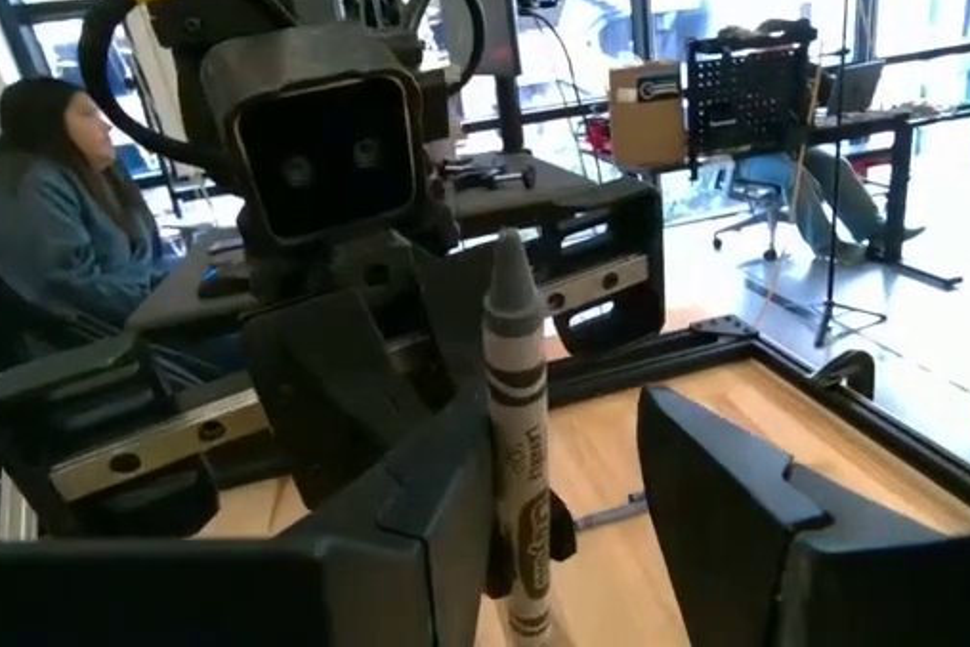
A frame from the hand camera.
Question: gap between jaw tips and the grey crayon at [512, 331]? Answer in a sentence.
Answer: Measured from the fingertips, the grey crayon at [512, 331] is 33 millimetres away.

